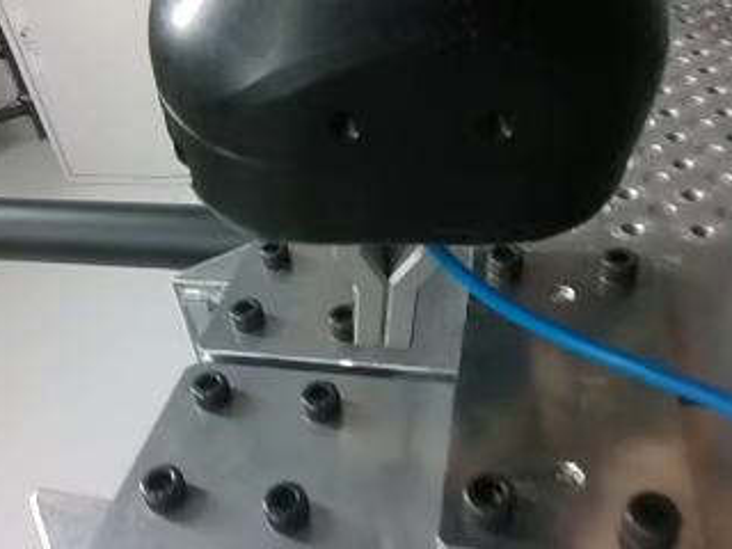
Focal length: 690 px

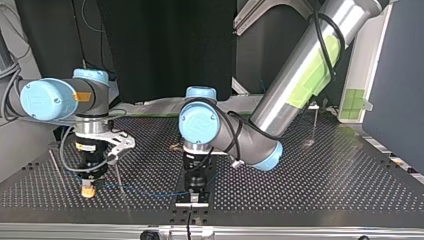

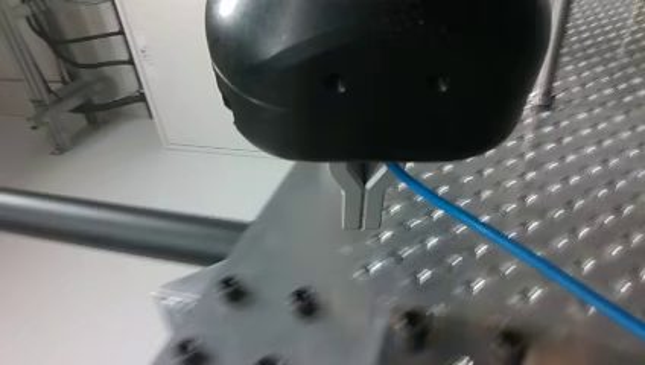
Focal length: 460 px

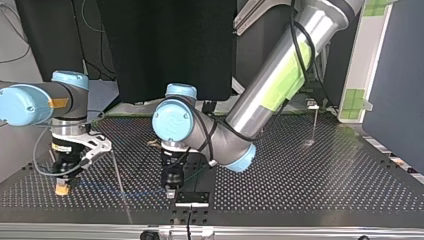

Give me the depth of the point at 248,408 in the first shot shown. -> 17.6cm.
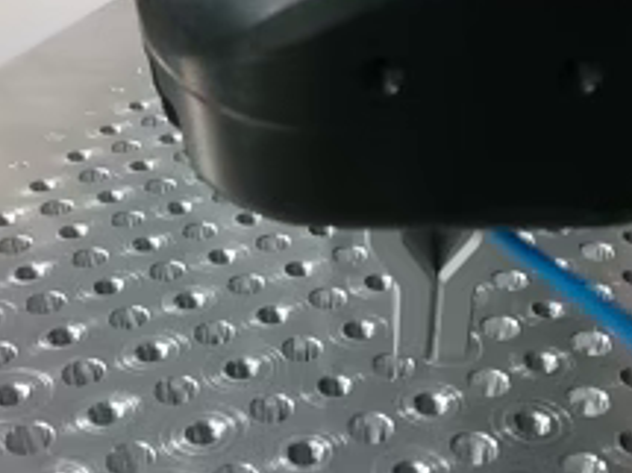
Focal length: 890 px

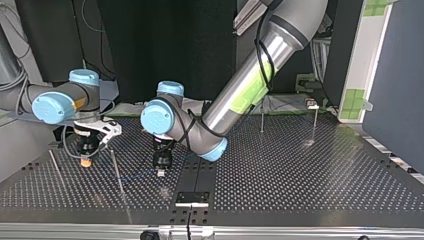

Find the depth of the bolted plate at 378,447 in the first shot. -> 16.3cm.
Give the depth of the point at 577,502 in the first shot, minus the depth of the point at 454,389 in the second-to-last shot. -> -3.6cm.
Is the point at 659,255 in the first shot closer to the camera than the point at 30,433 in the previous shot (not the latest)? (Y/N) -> N.
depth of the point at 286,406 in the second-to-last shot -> 17.5cm.
